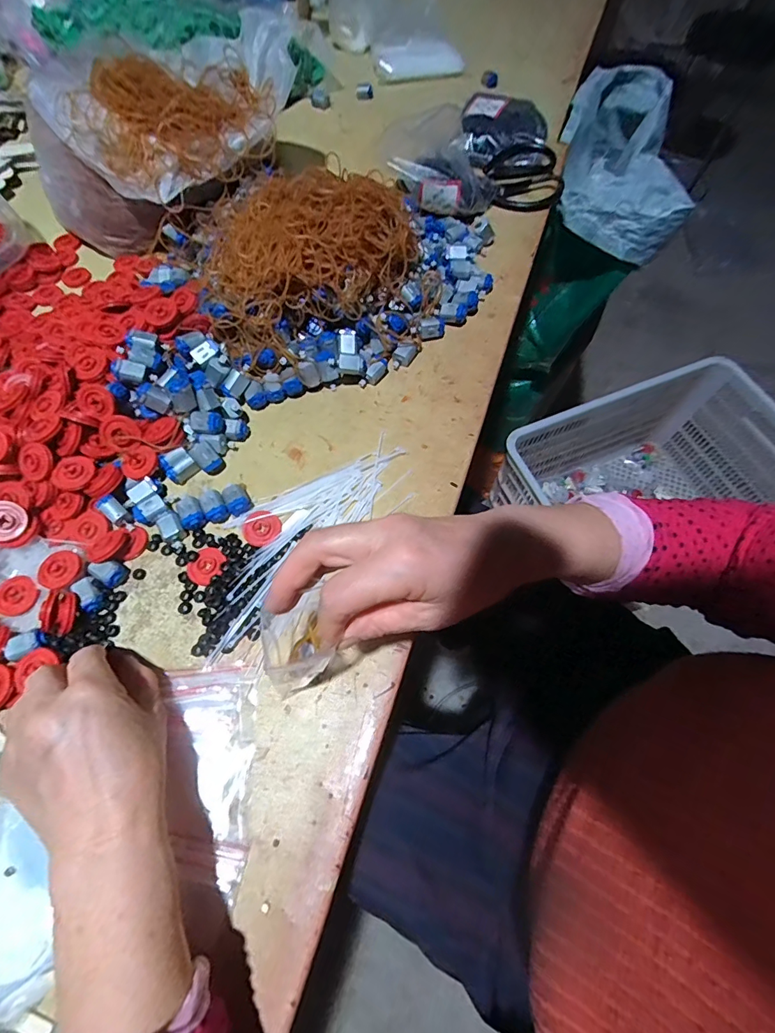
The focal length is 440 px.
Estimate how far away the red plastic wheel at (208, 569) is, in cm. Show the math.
Endpoints: (220, 550), (191, 582)
Real size: about 3.7 cm
Size in the image = sqrt((220 - 191)^2 + (582 - 550)^2) = 43 px
Distance = focal length * real size / size in the image = 440 * 3.7 / 43 = 37.9 cm
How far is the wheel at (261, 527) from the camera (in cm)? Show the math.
Endpoints: (241, 529), (281, 529)
Real size: about 3.5 cm
Size in the image = 281 - 241 = 40 px
Distance = focal length * real size / size in the image = 440 * 3.5 / 40 = 38.5 cm
